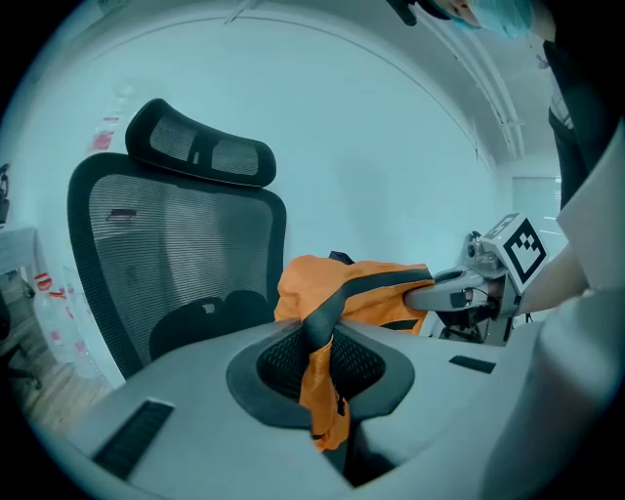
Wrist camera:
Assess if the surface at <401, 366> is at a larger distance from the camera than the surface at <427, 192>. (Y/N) N
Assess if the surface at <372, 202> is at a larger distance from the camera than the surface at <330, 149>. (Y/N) Y
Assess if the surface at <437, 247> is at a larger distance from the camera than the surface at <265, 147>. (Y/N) Y
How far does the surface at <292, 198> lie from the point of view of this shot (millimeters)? 545
